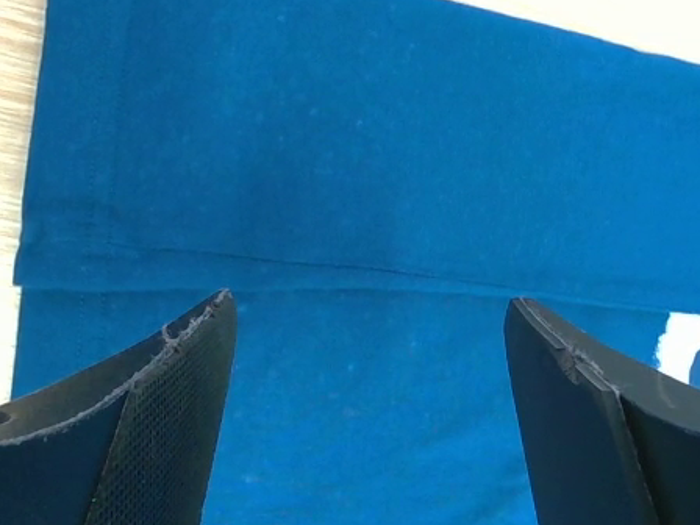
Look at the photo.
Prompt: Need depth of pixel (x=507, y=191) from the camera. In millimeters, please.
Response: 248mm.

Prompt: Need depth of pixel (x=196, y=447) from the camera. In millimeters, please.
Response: 120mm.

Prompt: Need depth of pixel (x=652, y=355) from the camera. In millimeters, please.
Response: 276mm.

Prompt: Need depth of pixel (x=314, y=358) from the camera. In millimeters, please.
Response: 234mm.

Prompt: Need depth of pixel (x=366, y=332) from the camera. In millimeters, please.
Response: 238mm.

